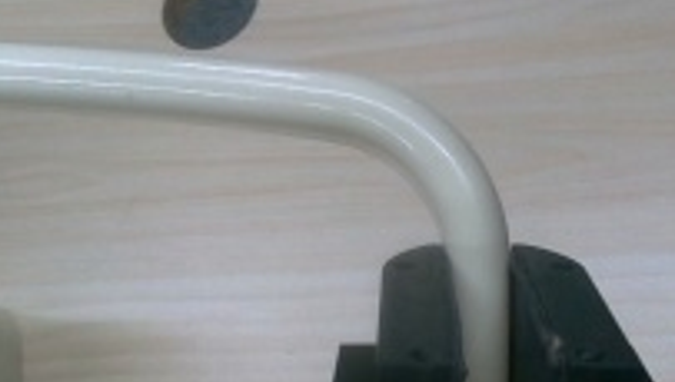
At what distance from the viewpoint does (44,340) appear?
12.89 inches

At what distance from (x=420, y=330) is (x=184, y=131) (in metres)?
0.278

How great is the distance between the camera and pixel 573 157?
0.939 feet

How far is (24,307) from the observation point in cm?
33.6

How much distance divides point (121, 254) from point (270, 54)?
113 mm

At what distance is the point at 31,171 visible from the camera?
36.2 centimetres

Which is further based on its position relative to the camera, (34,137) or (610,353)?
(34,137)

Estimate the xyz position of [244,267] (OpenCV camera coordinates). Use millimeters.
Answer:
(-39, 33, 311)

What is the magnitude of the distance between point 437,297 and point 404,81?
0.240 meters

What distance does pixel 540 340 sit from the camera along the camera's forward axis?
0.080 meters

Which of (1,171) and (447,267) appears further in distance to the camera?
(1,171)

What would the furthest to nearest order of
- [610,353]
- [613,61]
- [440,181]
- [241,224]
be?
1. [241,224]
2. [613,61]
3. [440,181]
4. [610,353]

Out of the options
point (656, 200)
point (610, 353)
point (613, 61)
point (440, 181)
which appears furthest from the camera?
point (613, 61)

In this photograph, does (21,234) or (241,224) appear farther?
(21,234)

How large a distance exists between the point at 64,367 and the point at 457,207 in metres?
0.271

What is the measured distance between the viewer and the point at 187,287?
316 mm

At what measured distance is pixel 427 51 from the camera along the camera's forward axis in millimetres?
323

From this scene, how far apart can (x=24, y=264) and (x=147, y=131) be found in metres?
0.083

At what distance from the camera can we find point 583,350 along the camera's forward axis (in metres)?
0.075

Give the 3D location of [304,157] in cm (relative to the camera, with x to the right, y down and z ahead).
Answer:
(-1.4, -1.4, 32.2)

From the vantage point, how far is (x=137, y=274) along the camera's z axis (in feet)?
1.069

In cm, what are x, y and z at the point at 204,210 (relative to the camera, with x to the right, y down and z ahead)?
(-5.8, 0.9, 32.7)

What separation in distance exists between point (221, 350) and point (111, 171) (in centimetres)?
10.4
